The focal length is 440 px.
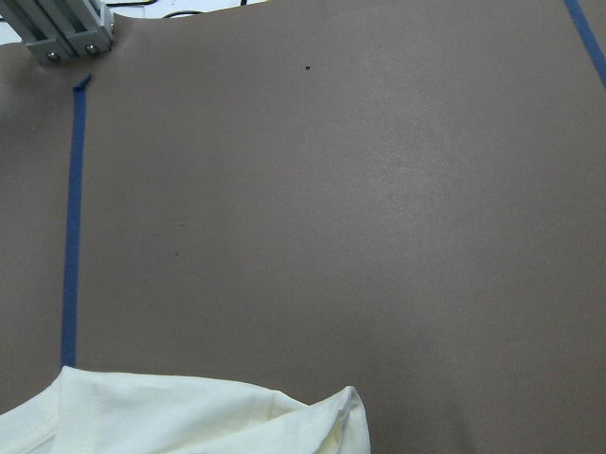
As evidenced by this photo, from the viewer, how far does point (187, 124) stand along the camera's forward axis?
0.337 meters

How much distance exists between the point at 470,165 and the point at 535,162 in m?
0.044

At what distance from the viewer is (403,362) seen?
0.262 m

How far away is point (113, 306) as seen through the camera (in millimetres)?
289

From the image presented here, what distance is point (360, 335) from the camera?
270 millimetres

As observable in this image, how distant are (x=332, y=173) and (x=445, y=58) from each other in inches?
5.17

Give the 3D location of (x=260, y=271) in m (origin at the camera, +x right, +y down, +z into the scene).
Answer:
(-0.029, 0.031, 0.289)

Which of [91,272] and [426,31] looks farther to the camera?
[426,31]

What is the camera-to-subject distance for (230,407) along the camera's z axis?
0.258 m

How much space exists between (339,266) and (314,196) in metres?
0.054

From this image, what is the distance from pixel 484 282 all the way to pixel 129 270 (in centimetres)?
23.3

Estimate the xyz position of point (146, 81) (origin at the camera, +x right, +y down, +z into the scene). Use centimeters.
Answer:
(-12.8, -11.7, 35.6)

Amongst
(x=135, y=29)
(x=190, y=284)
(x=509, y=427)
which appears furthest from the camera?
(x=135, y=29)

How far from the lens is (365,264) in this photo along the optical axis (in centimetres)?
28.5

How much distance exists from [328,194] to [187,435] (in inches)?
6.88

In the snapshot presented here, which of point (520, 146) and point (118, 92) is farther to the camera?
point (118, 92)

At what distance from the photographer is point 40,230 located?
12.38 inches

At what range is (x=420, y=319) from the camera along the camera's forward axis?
0.270m

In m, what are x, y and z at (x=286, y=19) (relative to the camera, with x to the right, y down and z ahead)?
(-0.015, -0.173, 0.367)

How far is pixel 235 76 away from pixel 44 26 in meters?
0.148

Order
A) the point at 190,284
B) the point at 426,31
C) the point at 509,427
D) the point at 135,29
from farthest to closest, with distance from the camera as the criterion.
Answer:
1. the point at 135,29
2. the point at 426,31
3. the point at 190,284
4. the point at 509,427

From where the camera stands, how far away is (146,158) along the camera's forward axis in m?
0.329

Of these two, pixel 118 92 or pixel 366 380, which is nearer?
pixel 366 380
